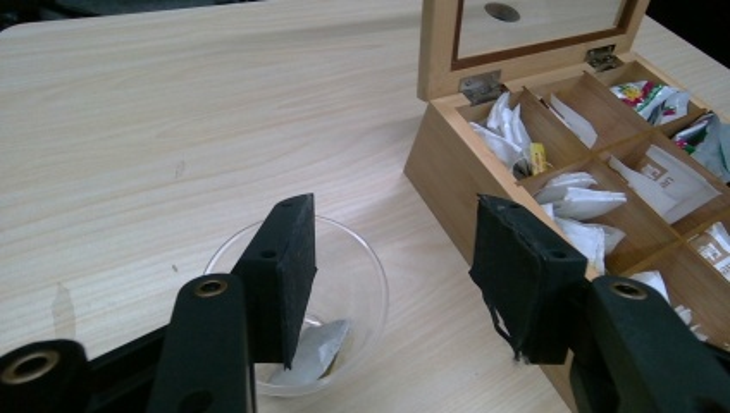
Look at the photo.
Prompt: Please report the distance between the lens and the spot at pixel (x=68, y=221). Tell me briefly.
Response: The depth of the spot at pixel (x=68, y=221) is 245 mm.

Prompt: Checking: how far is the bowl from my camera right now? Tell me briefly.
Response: The bowl lies at roughly 241 mm from the camera.

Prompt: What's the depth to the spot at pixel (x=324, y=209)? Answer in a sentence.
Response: As far as I can tell, the spot at pixel (x=324, y=209) is 279 mm from the camera.

